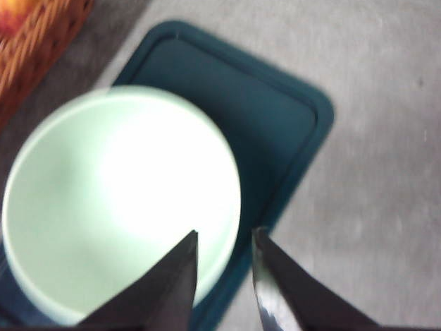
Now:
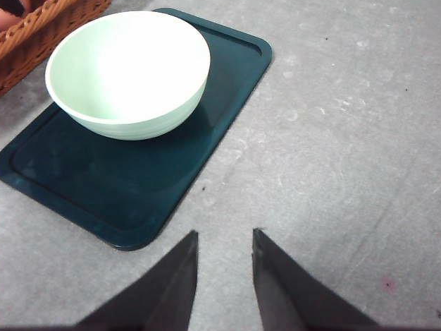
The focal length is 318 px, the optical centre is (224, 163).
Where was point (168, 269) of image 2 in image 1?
on the gripper
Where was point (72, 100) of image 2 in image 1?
[47, 256]
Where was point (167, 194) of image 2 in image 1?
out of view
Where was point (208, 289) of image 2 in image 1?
out of view
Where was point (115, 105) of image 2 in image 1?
[111, 217]
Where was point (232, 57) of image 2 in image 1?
[273, 122]
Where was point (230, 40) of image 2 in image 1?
[271, 87]
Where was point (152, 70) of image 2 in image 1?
[158, 165]
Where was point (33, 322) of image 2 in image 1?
out of view
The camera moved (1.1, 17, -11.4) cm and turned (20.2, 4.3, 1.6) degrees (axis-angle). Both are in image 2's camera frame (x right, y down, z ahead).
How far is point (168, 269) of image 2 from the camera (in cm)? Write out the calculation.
Match in image 1: it moves with the camera, so can't triangulate
Depth by eye: about 9.2 cm
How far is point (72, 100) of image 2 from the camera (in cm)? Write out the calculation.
Match in image 1: (47, 256)
Lens distortion: small
With the camera's turn undone = (47, 256) rotated by (-20.2, -4.3, -1.6) degrees = (-22, 415)
Shift in y = 415 - 100 = 315 px
Pixels from centre = 415 - 163 = 252 px
Depth = (focal length * move down - pixels from centre * move ahead) / shift = (318 * 17 - 252 * (-11.4)) / 315 = (5406 - (-2872.8)) / 315 = 8278.8 / 315 = 26.3 cm
